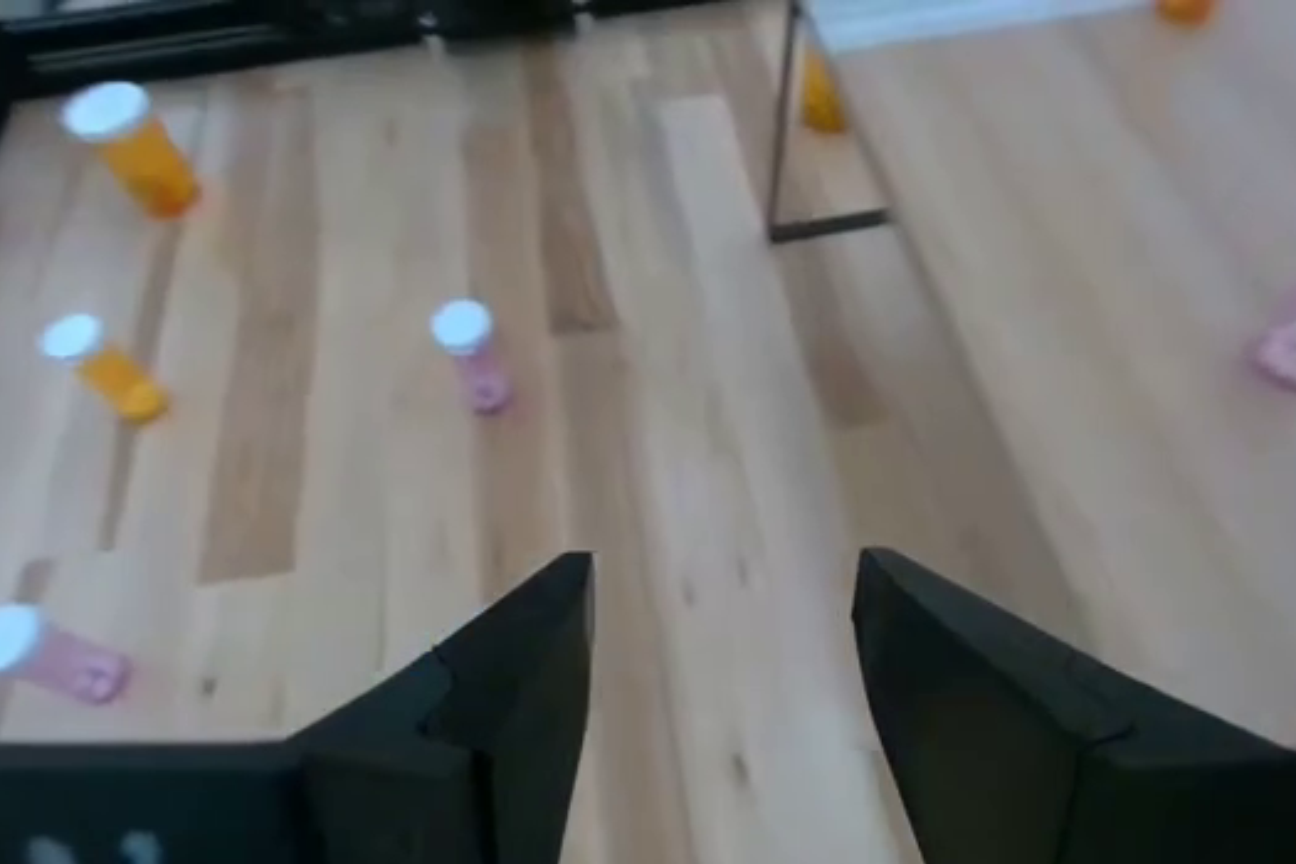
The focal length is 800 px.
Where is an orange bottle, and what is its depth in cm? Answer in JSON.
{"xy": [107, 114], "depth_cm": 46.0}
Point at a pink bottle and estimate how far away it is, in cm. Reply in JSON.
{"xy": [18, 645], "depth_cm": 30.0}
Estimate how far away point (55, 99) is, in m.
0.575
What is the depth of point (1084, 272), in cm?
25.0
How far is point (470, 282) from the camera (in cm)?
46.3
